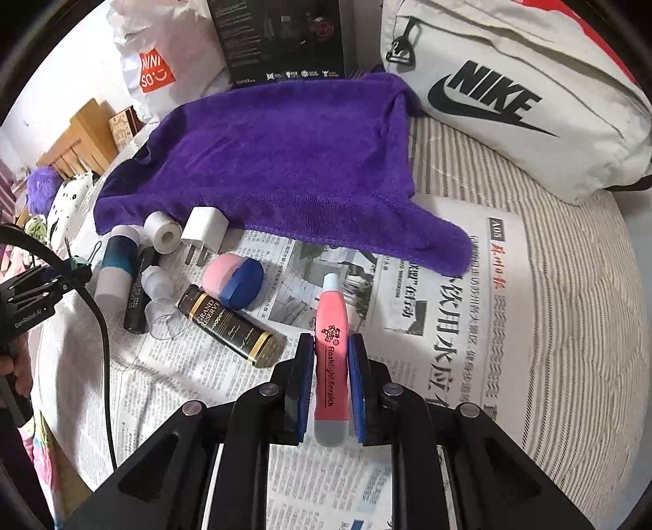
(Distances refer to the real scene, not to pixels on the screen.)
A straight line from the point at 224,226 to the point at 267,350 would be 4 in long.
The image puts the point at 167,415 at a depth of 5 in.
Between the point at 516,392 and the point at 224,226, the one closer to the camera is the point at 516,392.
